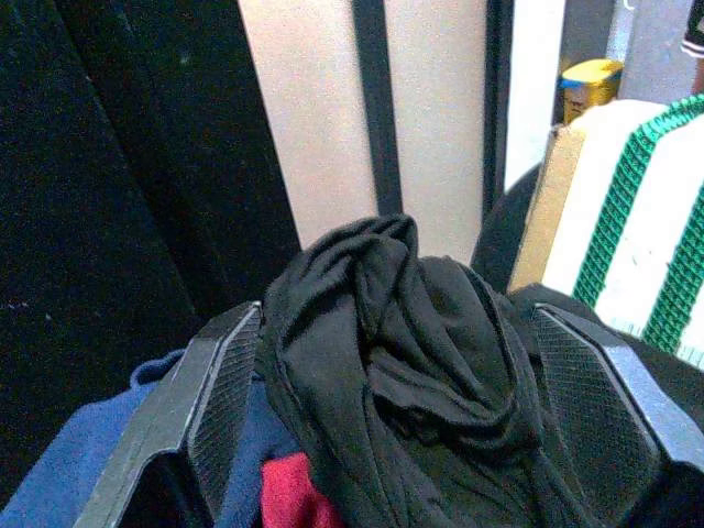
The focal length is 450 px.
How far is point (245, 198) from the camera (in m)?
0.411
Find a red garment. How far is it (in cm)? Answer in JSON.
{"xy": [292, 505], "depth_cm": 17.1}
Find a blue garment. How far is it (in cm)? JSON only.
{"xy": [52, 495], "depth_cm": 19.2}
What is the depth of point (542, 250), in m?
0.252
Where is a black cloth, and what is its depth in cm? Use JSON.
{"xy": [394, 360], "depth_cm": 19.5}
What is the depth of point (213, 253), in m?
0.409
